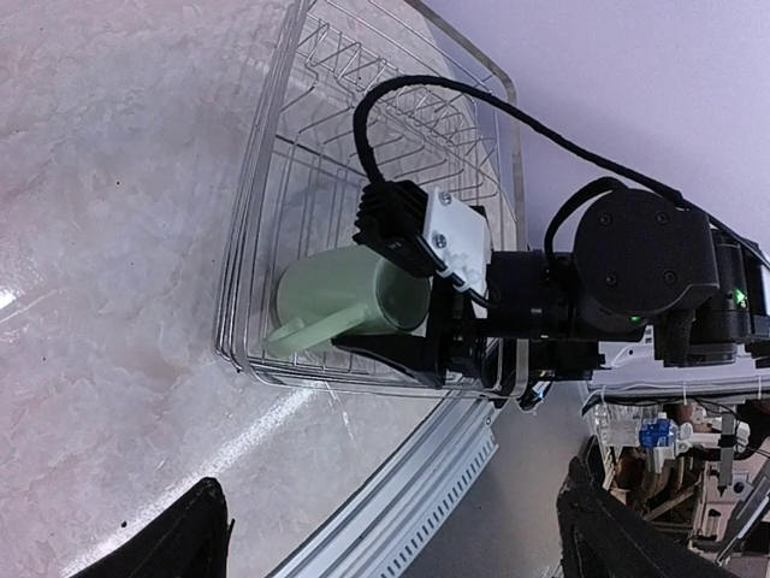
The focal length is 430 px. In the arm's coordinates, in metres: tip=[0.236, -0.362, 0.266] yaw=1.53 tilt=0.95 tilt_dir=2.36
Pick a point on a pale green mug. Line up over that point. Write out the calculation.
Pale green mug: pixel (349, 295)
Going straight down, the gripper lands at: (157, 409)
Error right in the image ≈ 0.102 m
Error up in the image ≈ 0.082 m
Image right, in the arm's axes = (cos(yaw), sin(yaw)) = (cos(1.53), sin(1.53)) = (0.041, 0.999)
Image up, in the arm's axes = (-sin(yaw), cos(yaw)) = (-0.999, 0.041)
Move = error right × image right + error up × image up = 0.102 × (0.041, 0.999) + 0.082 × (-0.999, 0.041) = (-0.078, 0.105) m
Goal = tip + move = (0.236, -0.362) + (-0.078, 0.105) = (0.158, -0.257) m
Length of the move = √((-0.078)² + 0.105²) = 0.131 m
Lined up to begin with (within 0.02 m)? 0.131 ≥ 0.02, so no
